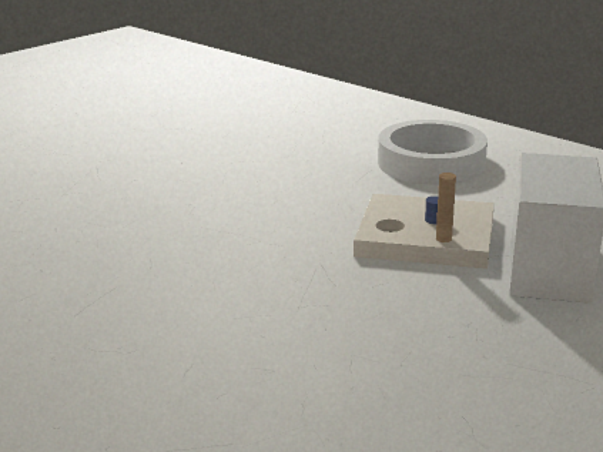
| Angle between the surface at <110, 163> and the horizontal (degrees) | 0° |
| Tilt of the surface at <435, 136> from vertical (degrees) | 0° |
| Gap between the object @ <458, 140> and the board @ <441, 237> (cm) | 5.6 cm |
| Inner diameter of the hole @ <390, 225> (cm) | 2.2 cm |
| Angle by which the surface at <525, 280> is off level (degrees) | 90° |
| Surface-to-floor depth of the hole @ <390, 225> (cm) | 0.9 cm |
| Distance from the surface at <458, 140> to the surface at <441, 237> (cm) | 21.1 cm |
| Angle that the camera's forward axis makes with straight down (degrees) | 64° |
